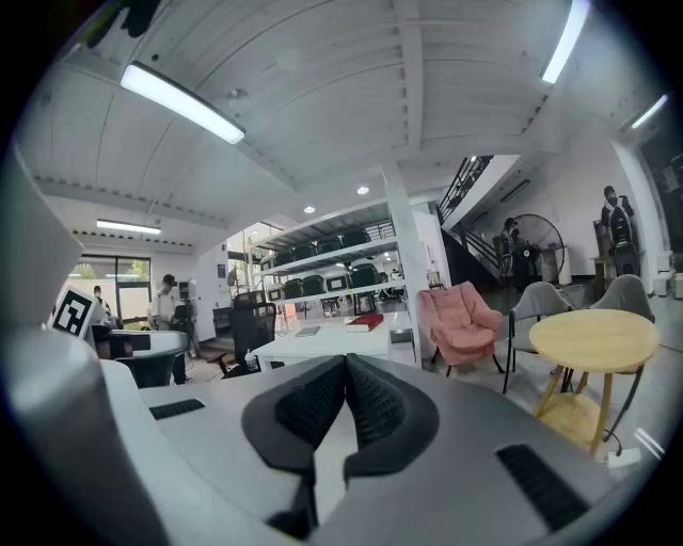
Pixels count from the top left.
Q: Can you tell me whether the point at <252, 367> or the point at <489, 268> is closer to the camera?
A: It's the point at <252, 367>.
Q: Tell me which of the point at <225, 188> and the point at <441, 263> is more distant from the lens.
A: It would be the point at <441, 263>.
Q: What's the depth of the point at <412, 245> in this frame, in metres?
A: It's about 1.95 meters away.
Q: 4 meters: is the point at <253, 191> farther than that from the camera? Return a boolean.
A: false
